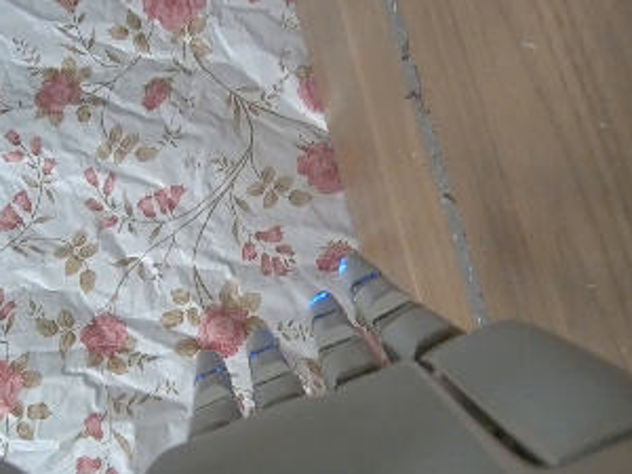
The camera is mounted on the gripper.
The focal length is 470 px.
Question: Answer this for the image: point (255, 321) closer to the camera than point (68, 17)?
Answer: Yep.

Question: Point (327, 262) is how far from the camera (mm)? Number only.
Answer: 530

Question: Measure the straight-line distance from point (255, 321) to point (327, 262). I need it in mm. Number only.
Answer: 101

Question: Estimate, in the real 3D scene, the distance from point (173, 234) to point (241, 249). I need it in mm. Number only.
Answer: 76

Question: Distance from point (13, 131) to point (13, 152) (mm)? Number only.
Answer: 23

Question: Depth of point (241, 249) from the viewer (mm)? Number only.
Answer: 515

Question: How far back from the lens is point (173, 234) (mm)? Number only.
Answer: 512

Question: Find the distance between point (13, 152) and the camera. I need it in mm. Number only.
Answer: 522

